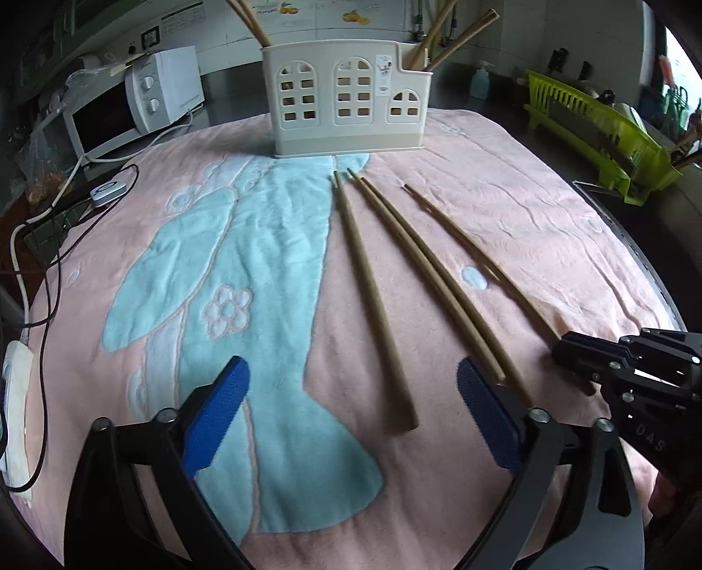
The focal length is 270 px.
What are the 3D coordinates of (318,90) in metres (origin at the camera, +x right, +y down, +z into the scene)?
(-0.039, -0.211, 0.239)

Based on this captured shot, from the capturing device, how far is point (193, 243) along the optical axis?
20.3cm

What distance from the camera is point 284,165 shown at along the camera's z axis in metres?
0.283

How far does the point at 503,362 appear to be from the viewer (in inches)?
5.40

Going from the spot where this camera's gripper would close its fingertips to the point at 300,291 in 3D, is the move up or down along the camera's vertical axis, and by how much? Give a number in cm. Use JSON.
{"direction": "up", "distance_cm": 3.0}

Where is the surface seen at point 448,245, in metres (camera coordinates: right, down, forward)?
(0.074, -0.029, 0.200)

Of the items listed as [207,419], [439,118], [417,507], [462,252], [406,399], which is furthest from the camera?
[439,118]

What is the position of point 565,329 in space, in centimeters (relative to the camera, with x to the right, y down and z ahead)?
(14.8, 3.2, 14.5)

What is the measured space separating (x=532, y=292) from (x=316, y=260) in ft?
0.532

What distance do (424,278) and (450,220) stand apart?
0.068m

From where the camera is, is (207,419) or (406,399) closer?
(207,419)

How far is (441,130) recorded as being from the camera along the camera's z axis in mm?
376

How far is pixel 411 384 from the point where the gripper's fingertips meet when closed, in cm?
3.7

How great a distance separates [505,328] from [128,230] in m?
0.365

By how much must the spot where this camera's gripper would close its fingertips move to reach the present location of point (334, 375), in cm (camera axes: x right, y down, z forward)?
(-1.0, 1.4, 0.8)

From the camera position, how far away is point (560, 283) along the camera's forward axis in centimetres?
17.7

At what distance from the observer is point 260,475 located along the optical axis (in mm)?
102

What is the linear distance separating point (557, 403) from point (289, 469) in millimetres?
157

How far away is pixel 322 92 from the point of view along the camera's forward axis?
0.791ft

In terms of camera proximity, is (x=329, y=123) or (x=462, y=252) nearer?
(x=462, y=252)

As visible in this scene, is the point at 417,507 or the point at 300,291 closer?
the point at 417,507

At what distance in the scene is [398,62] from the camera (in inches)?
8.68

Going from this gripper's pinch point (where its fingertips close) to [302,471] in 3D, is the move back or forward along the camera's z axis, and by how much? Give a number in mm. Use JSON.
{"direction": "back", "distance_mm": 25}

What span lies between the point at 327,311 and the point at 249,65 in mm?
1048

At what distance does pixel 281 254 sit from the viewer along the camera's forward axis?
0.193 m

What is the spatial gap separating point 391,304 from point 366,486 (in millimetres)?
107

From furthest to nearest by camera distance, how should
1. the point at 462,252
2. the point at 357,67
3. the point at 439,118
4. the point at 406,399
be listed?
1. the point at 439,118
2. the point at 357,67
3. the point at 462,252
4. the point at 406,399
